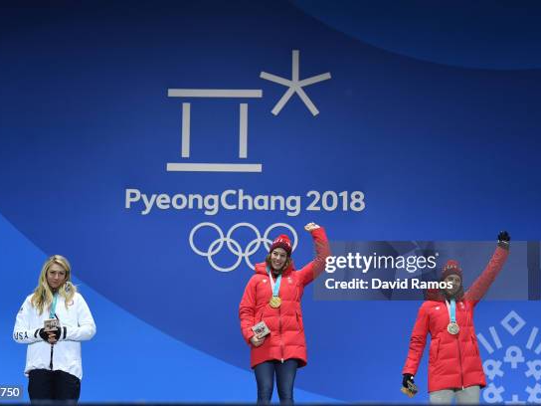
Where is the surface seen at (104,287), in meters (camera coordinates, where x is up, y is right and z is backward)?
(-0.72, -1.42, -17.23)

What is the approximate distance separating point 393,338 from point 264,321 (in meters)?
2.79

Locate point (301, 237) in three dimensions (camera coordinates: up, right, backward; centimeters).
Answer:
(-29, 27, -1721)

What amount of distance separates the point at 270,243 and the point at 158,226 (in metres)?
0.98

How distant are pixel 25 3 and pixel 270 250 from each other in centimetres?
406

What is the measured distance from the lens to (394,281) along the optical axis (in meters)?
17.1

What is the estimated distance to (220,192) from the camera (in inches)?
682

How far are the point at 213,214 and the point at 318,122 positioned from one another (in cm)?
121

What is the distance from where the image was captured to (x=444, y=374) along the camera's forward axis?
1430 centimetres

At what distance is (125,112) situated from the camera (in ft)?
57.4

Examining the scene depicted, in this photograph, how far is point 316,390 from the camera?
17.0m

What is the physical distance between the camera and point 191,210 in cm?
1729

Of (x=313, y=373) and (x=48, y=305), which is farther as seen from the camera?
(x=313, y=373)

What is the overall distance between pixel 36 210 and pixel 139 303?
1.21 metres

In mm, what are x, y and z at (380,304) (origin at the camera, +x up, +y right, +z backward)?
(-861, 938, -17115)

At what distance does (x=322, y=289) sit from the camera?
17.2m

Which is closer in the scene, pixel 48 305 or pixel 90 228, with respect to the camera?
pixel 48 305

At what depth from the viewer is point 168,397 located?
1703cm

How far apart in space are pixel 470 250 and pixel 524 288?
1.83 ft

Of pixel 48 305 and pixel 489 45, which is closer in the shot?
pixel 48 305

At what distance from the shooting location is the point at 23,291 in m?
17.3
